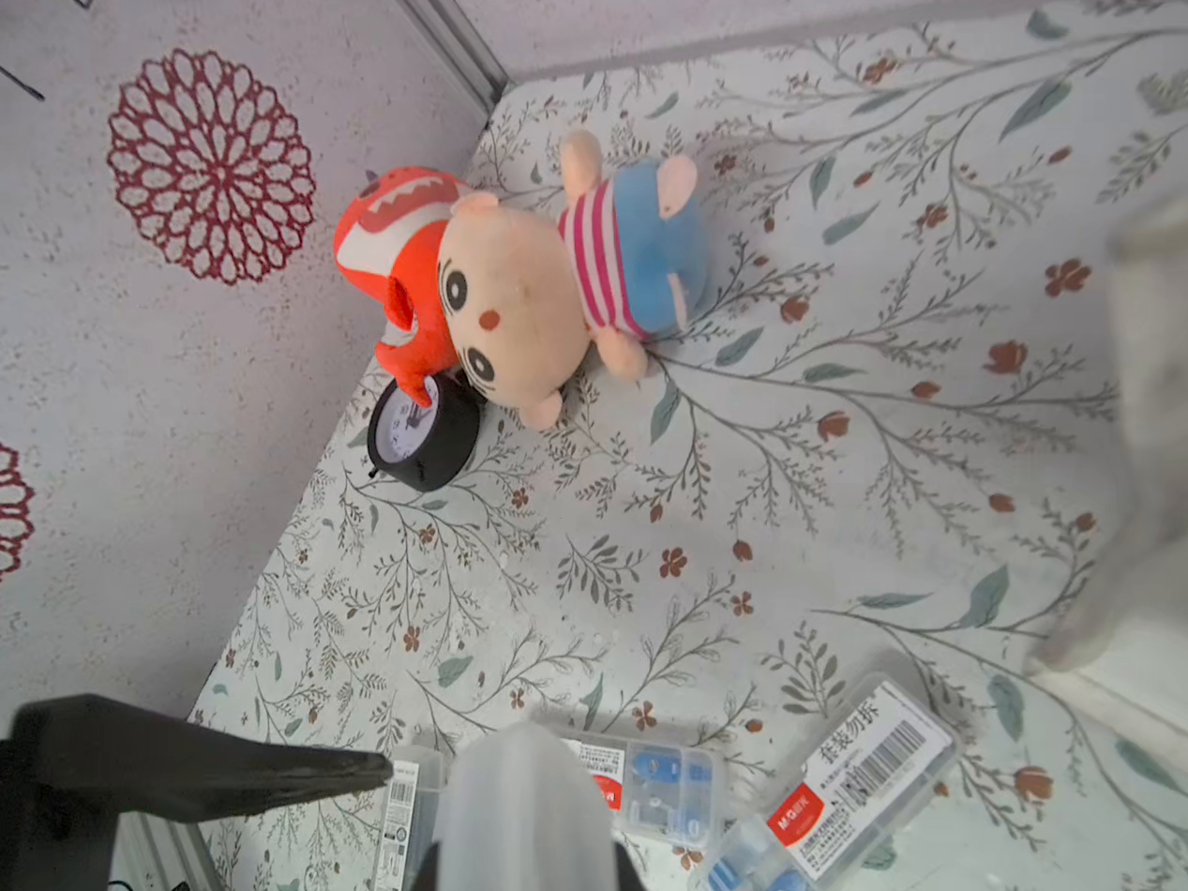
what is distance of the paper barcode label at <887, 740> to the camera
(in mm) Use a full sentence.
As far as I can tell, the paper barcode label at <887, 740> is 257 mm from the camera.
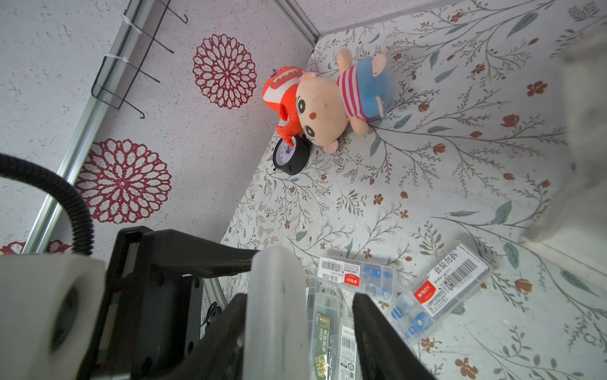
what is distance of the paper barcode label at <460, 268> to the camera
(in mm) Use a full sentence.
As far as I can tell, the paper barcode label at <460, 268> is 228 mm from the camera.
